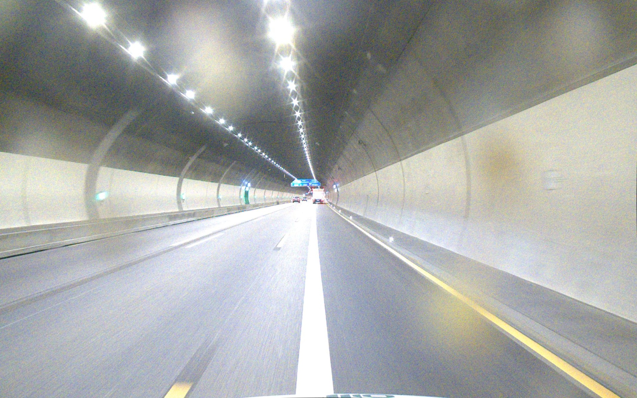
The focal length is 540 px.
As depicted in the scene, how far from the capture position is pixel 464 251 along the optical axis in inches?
536

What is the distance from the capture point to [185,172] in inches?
2009

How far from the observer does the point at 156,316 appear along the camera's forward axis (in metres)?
6.91

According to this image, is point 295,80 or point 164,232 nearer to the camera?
point 164,232

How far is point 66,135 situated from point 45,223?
4057 millimetres

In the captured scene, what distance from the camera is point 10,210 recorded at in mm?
22356

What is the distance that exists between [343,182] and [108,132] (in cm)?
4412

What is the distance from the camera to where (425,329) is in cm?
632

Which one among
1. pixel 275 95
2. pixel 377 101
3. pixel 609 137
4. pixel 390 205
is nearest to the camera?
pixel 609 137

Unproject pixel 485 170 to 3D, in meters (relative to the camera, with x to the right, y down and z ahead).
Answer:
(3.88, -0.57, 12.86)

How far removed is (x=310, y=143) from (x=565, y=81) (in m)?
54.4

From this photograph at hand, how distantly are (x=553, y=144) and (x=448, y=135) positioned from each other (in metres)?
6.34

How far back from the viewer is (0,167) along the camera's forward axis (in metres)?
21.6

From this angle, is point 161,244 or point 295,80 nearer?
point 161,244

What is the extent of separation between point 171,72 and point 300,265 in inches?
734

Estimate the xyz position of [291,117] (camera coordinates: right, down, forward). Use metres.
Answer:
(-2.71, -6.28, 44.86)

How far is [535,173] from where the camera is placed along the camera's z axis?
996 centimetres

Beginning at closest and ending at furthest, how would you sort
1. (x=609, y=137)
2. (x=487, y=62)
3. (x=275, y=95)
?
(x=609, y=137), (x=487, y=62), (x=275, y=95)

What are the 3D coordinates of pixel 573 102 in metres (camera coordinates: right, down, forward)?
(3.84, -1.37, 8.24)

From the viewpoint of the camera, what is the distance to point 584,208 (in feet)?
26.8

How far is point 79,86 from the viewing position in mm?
23119

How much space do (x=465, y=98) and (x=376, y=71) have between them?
609 centimetres

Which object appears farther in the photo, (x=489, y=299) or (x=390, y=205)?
(x=390, y=205)
